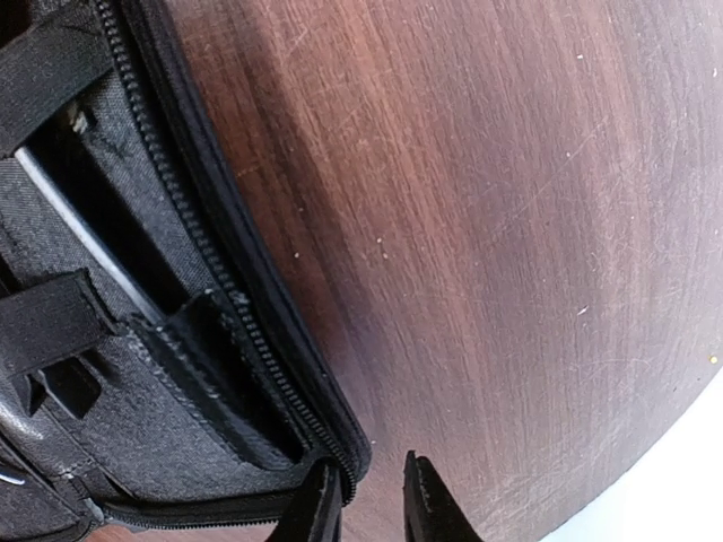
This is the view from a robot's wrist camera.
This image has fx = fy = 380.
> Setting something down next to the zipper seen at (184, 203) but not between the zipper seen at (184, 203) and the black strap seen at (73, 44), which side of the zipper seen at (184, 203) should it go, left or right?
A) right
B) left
A)
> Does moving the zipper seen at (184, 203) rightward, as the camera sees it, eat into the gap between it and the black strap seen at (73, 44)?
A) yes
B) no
B)
